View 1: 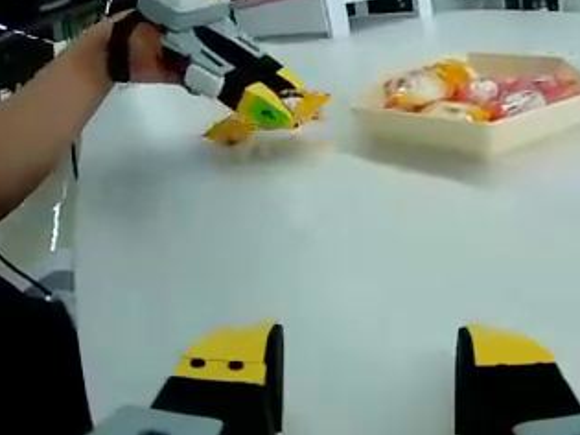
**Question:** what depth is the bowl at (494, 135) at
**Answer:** I'd estimate 21.1 cm.

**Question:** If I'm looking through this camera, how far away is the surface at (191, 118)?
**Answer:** It's roughly 50.3 cm from the lens.

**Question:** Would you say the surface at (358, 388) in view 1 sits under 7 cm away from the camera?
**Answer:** no

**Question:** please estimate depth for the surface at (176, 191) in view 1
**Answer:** 30.9 cm from the camera.

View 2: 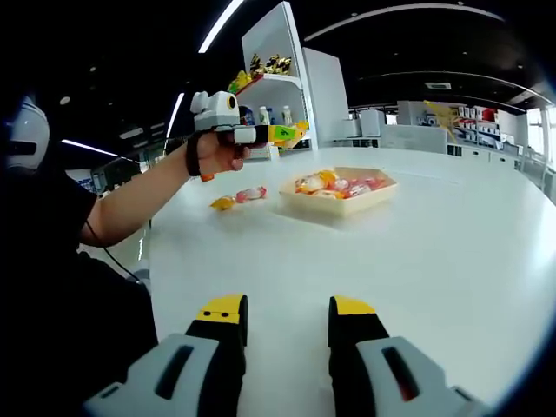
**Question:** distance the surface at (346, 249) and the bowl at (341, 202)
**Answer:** 7.3 cm

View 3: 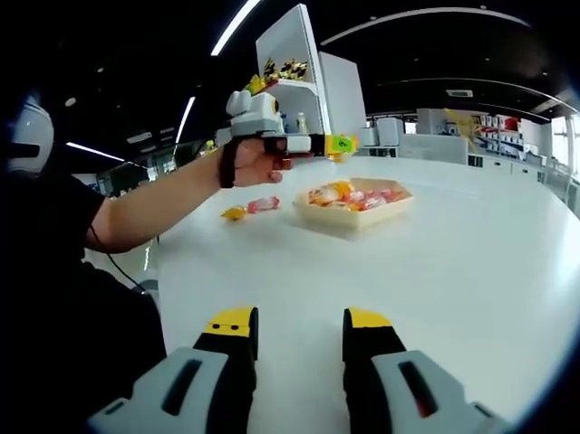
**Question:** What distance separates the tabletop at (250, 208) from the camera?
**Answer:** About 39.1 cm from the camera.

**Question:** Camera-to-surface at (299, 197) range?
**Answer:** That's 34.0 cm.

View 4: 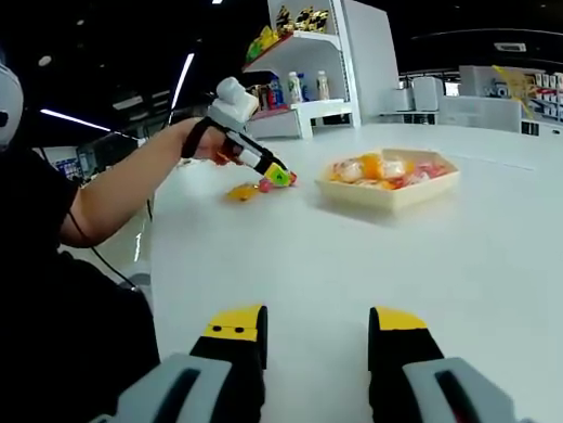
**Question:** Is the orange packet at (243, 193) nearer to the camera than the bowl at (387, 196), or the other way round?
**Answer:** The bowl is closer to the camera.

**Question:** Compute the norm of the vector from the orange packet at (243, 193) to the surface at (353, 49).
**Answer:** Looks like 279.3 cm.

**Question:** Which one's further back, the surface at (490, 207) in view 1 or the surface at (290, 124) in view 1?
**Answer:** Probably the surface at (290, 124) in view 1.

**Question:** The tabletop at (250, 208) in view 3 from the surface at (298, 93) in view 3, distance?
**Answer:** Around 105.7 cm, point to point.

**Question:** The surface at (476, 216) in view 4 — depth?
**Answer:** I'd estimate 17.9 cm.

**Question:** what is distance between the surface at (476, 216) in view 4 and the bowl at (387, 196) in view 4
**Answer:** That's roughly 10.9 cm.

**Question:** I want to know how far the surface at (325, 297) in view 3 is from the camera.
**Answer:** Its depth is about 15.4 cm.

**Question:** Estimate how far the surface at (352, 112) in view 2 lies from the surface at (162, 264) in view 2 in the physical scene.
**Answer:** It comes to 634.6 cm.

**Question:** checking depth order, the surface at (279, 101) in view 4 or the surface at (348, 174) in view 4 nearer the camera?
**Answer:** The surface at (348, 174) in view 4 is closer.

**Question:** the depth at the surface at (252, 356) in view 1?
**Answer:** Roughly 9.9 cm.

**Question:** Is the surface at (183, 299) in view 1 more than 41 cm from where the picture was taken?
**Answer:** no

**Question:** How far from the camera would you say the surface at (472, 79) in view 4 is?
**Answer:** Roughly 369.7 cm from the viewpoint.

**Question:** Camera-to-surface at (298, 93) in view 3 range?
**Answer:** I'd say 107.0 cm.

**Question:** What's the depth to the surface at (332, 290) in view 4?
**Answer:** Somewhere near 15.7 cm.

